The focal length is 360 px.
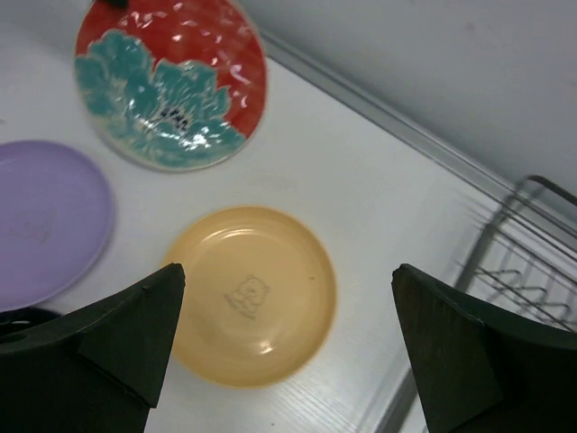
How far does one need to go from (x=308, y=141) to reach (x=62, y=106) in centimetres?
33.0

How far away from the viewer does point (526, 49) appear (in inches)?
15.72

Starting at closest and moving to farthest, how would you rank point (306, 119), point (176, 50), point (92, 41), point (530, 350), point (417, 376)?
1. point (530, 350)
2. point (417, 376)
3. point (92, 41)
4. point (176, 50)
5. point (306, 119)

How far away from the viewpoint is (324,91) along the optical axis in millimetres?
533

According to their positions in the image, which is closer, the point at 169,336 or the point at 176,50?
the point at 169,336

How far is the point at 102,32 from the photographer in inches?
14.97

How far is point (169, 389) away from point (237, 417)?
0.08 metres

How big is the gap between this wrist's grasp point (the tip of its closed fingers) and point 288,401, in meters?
0.28

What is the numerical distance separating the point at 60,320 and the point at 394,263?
1.313ft

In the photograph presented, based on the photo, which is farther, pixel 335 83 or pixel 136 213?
pixel 335 83

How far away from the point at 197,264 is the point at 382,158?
0.29 metres

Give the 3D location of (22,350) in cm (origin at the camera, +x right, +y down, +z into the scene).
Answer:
(-4.9, 2.3, 6.3)

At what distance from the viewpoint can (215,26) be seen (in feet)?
1.37

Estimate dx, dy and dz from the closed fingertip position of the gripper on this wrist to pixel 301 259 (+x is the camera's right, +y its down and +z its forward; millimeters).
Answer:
(11, 24, 277)

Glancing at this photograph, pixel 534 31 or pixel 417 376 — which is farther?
pixel 534 31

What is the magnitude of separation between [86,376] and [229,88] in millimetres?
422

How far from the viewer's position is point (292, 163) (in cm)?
47.6

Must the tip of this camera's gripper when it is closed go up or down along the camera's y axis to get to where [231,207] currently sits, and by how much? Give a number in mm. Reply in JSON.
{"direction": "up", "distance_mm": 39}

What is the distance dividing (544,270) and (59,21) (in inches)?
30.01

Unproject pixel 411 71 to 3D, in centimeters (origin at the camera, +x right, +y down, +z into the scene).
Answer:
(16.5, -21.1, 49.9)

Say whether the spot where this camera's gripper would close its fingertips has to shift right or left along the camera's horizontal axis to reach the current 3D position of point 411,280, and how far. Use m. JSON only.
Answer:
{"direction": "right", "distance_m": 0.045}

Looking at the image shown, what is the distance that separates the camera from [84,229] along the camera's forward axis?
40.8cm

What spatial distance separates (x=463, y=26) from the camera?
0.42m

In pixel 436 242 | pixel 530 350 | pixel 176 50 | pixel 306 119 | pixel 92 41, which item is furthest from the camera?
pixel 306 119

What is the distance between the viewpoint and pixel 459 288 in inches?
17.13

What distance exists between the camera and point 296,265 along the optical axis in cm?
42.3

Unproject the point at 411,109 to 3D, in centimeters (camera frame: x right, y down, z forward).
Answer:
(17.9, -17.1, 54.3)
